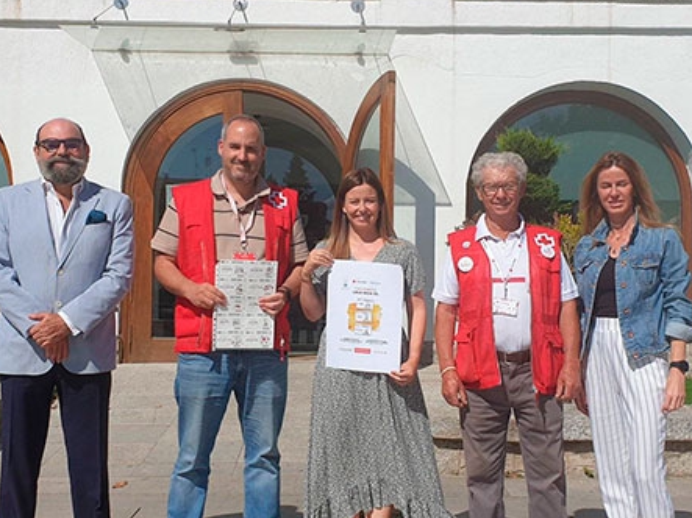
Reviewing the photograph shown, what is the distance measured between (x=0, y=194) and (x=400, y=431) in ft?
6.89

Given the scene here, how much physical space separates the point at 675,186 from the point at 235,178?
863 cm

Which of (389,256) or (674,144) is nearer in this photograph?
(389,256)

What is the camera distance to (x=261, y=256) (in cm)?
433

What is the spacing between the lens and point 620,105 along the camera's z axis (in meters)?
11.6

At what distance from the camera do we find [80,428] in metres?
4.21

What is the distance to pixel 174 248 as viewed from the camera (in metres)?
4.33

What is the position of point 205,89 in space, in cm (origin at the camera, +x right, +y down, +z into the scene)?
(-163, -196, 1085)

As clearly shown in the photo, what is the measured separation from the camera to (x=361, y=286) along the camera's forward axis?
4174 millimetres

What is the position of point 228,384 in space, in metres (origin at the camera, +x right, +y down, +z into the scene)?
(-0.53, 0.57, 4.30)

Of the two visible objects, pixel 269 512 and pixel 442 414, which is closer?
pixel 269 512

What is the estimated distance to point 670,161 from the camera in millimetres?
11596

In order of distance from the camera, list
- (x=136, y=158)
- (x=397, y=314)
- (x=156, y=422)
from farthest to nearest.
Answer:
(x=136, y=158), (x=156, y=422), (x=397, y=314)

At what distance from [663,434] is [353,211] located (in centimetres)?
171

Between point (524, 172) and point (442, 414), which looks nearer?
point (524, 172)

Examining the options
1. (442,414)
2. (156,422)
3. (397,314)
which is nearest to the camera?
(397,314)

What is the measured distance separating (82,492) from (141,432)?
358cm

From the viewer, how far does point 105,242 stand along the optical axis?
4.24m

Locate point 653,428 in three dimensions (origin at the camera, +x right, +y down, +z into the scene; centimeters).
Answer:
(136, 75, 417)

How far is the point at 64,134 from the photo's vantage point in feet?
13.7

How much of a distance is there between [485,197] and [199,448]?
5.64 feet

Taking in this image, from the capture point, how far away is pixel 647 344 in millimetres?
4179

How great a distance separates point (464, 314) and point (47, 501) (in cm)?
313
